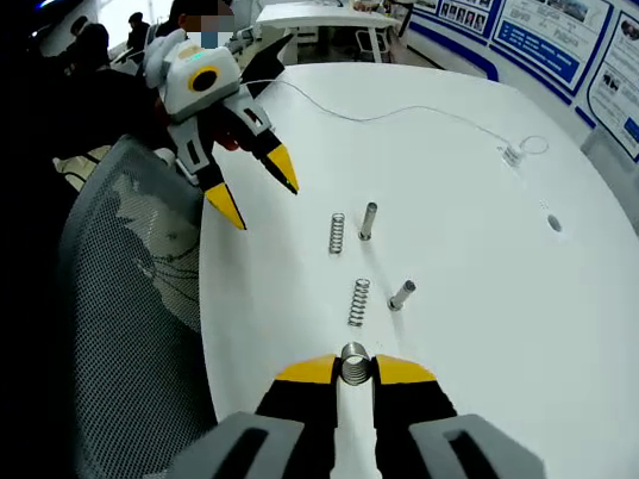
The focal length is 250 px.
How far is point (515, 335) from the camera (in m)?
0.264
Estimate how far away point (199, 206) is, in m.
0.324
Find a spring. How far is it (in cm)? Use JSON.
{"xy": [361, 284], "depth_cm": 28.1}
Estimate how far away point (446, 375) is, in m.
0.234
